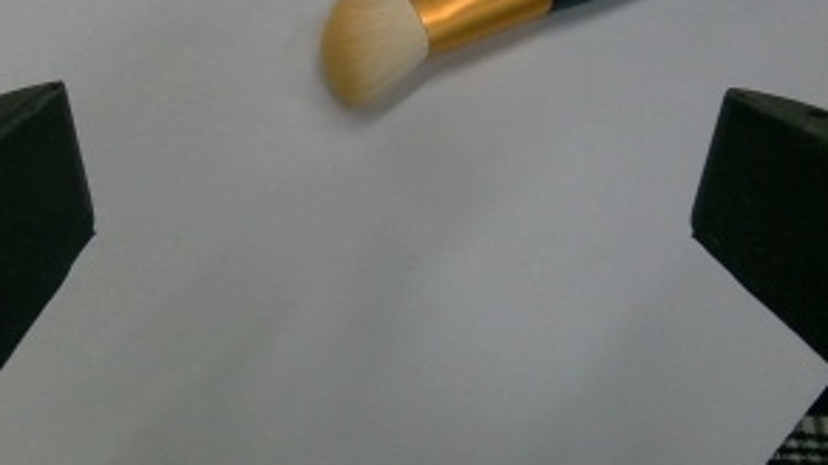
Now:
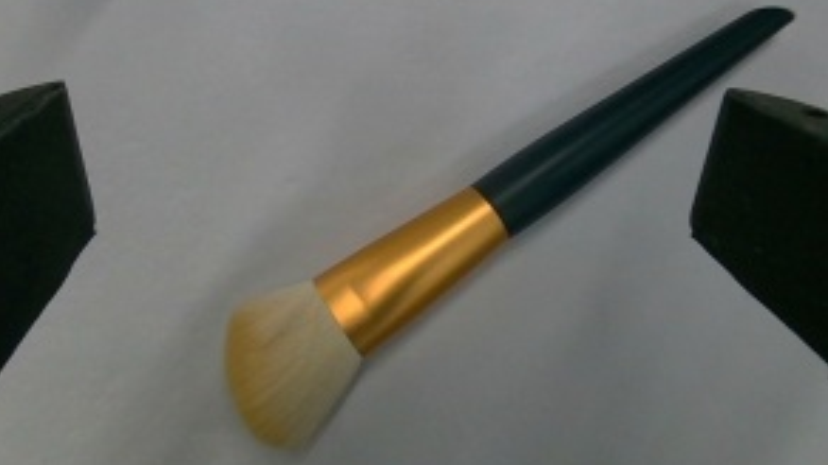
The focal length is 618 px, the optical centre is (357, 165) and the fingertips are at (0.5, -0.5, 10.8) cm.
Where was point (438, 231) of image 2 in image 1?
out of view
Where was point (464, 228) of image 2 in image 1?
out of view
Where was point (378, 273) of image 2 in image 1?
out of view
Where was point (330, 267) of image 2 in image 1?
out of view
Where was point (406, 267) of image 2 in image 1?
out of view
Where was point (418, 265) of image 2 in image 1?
out of view
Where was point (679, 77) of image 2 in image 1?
out of view
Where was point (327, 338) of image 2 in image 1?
[410, 25]
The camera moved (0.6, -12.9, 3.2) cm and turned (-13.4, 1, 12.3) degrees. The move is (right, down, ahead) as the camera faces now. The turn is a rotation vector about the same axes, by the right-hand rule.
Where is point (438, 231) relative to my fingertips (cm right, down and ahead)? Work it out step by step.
Match in image 1: out of view, so can't triangulate
Depth by eye ≈ 15.0 cm
Right of the camera = (x - centre x) × depth / focal length = (438 - 357) × 15.0 / 618 = 2.0 cm
Down from the camera = (y - centre y) × depth / focal length = (231 - 165) × 15.0 / 618 = 1.6 cm
Offset = (right, down, depth) - fingertips = (2.0, 1.6, 15.0) - (0.5, -0.5, 10.8) = (1.5, 2.1, 4.2) cm
Between the fingers? no
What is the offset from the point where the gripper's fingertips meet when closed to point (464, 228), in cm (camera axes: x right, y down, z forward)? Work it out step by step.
Match in image 1: out of view, so can't triangulate
Depth by eye ≈ 15.0 cm
Right of the camera = (x - centre x) × depth / focal length = (464 - 357) × 15.0 / 618 = 2.6 cm
Down from the camera = (y - centre y) × depth / focal length = (228 - 165) × 15.0 / 618 = 1.5 cm
Offset = (right, down, depth) - fingertips = (2.6, 1.5, 15.0) - (0.5, -0.5, 10.8) = (2.1, 2.0, 4.2) cm
Between the fingers? no
